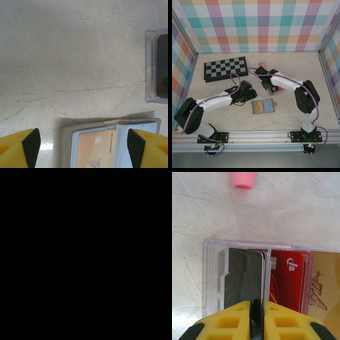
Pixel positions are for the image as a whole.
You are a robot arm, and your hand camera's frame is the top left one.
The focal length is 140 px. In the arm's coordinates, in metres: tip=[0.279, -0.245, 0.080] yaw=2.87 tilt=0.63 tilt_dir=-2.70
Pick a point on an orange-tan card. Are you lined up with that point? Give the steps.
Orange-tan card: pixel (95, 150)
Spot straight below the gripper: (55, 114)
Offset right in the image ≈ 0.044 m
Offset up in the image ≈ -0.048 m
Image right, in the arm's axes = (cos(yaw), sin(yaw)) = (cos(2.87), sin(2.87)) = (-0.963, 0.268)
Image up, in the arm's axes = (-sin(yaw), cos(yaw)) = (-0.268, -0.963)
Move = offset right * image right + offset up * image up = 0.044 * (-0.963, 0.268) + (-0.048) * (-0.268, -0.963) = (-0.030, 0.058) m
Goal = tip + move = (0.279, -0.245) + (-0.030, 0.058) = (0.249, -0.187) m
Length of the move = sqrt((-0.030)^2 + 0.058^2) = 0.065 m
Lined up (within 0.02 m)? 0.065 >= 0.02, so no
